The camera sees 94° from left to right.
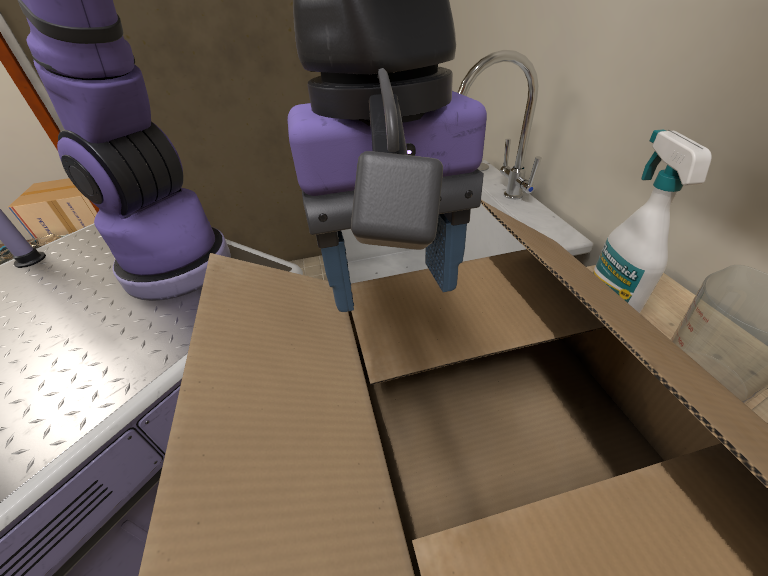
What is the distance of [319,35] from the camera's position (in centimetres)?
14.5

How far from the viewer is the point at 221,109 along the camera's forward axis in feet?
5.608

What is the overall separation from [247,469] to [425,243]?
224 mm

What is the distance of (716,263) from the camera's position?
1.963 feet

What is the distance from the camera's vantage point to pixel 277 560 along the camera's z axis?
0.211 meters

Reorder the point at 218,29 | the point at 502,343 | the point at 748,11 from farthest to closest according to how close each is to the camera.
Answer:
1. the point at 218,29
2. the point at 748,11
3. the point at 502,343

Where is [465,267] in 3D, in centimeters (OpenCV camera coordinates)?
(11.4, -2.9, 49.8)

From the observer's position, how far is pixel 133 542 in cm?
54.4

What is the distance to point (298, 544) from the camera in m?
0.222

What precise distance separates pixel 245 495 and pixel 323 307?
0.221 m

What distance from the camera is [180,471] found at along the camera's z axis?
22.5 centimetres

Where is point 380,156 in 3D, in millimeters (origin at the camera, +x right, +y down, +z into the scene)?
(-1, -35, 96)

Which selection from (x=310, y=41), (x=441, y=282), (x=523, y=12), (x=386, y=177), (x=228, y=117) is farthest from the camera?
(x=228, y=117)

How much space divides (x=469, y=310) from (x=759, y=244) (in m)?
0.480

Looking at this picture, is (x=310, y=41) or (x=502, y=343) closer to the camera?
(x=310, y=41)

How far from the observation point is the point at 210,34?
60.20 inches

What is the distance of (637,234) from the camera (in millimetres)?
531

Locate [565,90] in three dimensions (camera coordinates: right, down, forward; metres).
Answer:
(0.432, -0.470, 0.849)

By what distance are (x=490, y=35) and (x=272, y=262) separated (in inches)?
39.60

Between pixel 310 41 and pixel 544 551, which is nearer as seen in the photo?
pixel 310 41

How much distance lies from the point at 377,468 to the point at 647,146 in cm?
76.1

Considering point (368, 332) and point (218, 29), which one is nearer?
point (368, 332)

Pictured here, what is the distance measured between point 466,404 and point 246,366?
30.1 centimetres
